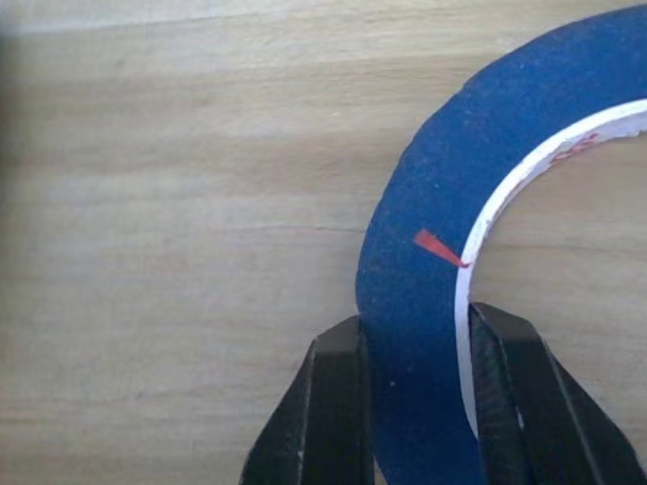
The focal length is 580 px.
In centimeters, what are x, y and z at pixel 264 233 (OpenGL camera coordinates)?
(-1.2, 0.2, -12.2)

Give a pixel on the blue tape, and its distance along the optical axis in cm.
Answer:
(612,194), 10.6 cm

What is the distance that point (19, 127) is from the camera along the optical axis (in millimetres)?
139

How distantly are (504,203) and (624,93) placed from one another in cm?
2.8

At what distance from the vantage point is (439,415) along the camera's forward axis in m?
0.093

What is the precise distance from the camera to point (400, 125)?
0.403ft

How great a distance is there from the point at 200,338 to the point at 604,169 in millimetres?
86

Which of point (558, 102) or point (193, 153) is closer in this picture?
point (558, 102)

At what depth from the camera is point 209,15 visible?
0.137 meters

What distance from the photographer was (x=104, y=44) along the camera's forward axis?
14.0cm

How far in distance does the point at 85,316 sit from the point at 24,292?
0.051ft

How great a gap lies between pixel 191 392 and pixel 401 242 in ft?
0.172

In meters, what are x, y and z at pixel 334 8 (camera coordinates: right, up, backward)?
(0.003, 0.052, -0.131)

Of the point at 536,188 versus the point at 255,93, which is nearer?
the point at 536,188

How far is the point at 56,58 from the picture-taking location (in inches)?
5.59

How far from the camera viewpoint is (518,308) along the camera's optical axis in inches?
4.14

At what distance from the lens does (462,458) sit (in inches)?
3.56

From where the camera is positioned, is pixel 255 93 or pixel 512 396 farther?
pixel 255 93
